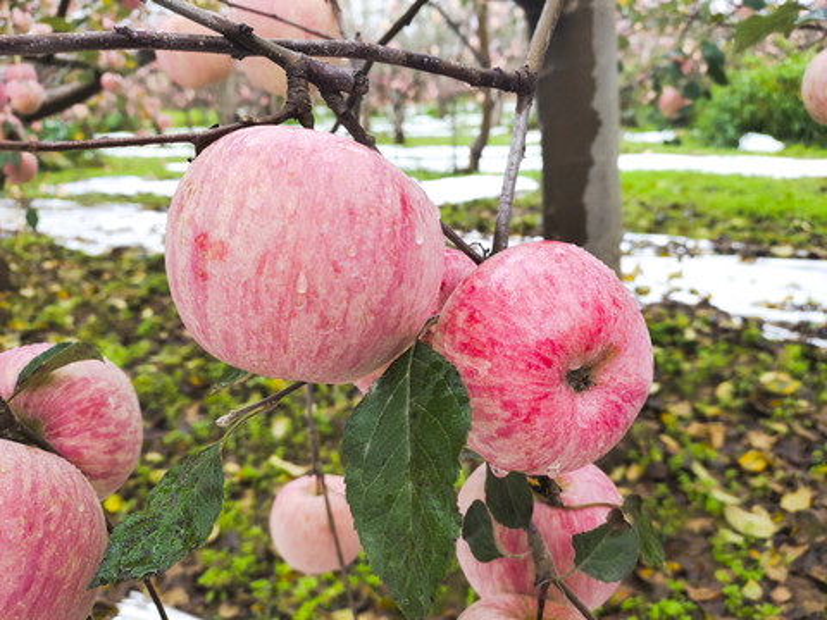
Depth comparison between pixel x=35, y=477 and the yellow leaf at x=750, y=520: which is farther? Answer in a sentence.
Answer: Between pixel x=35, y=477 and the yellow leaf at x=750, y=520, the one lying at greater depth is the yellow leaf at x=750, y=520.
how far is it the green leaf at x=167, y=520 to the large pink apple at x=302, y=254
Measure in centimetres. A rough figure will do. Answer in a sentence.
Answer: The green leaf at x=167, y=520 and the large pink apple at x=302, y=254 sit about 10cm from each other.
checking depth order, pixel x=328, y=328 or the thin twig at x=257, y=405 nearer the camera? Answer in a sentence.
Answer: Looking at pixel x=328, y=328 and the thin twig at x=257, y=405, what sits nearer the lens is pixel x=328, y=328.
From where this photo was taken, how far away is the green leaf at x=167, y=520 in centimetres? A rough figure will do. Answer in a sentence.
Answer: In this image, the depth of the green leaf at x=167, y=520 is roughly 29cm.
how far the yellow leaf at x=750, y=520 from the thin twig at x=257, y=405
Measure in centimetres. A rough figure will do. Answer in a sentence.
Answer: The thin twig at x=257, y=405 lies at a distance from the yellow leaf at x=750, y=520 of about 79cm.
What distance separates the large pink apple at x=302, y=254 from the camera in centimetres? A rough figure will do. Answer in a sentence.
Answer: In camera coordinates, the large pink apple at x=302, y=254 has a depth of 26cm.
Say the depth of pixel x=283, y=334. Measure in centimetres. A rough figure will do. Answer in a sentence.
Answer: The depth at pixel x=283, y=334 is 27cm.
